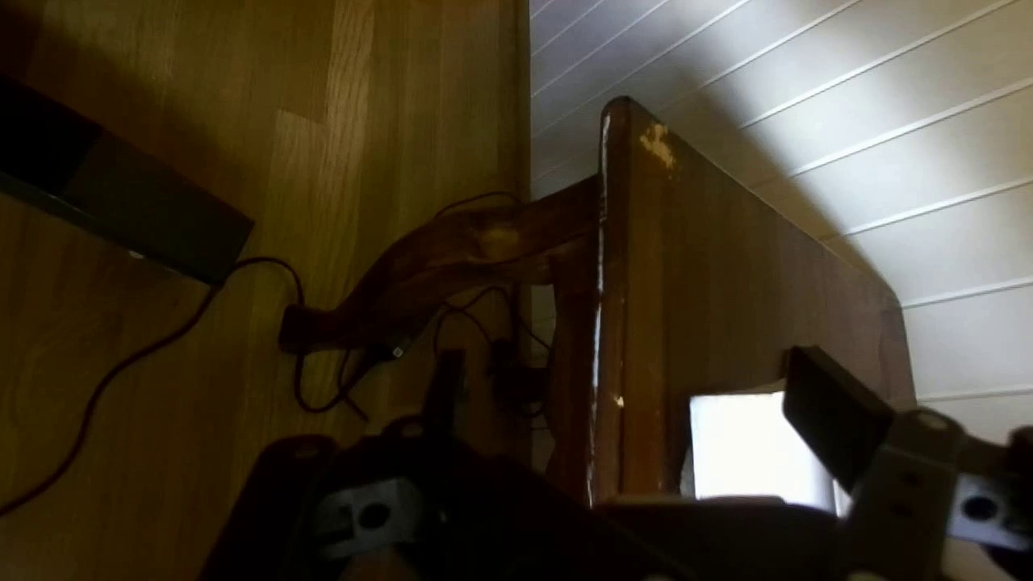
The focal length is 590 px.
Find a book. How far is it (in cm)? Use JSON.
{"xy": [733, 444], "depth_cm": 21.0}
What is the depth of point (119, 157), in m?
0.480
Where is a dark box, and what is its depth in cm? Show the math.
Position in the image: (136, 185)
Opposite edges: (85, 229), (131, 144)
Size in the image = √((131 - 85)² + (229 - 144)²) = 97 px
Actual size ≈ 7.8 cm
Depth = focal length · actual size / size in the image = 590 · 7.8 / 97 = 47.4 cm
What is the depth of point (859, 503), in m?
0.087
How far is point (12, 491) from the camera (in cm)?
50.9
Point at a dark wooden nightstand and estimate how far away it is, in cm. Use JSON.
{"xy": [726, 274], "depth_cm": 32.0}
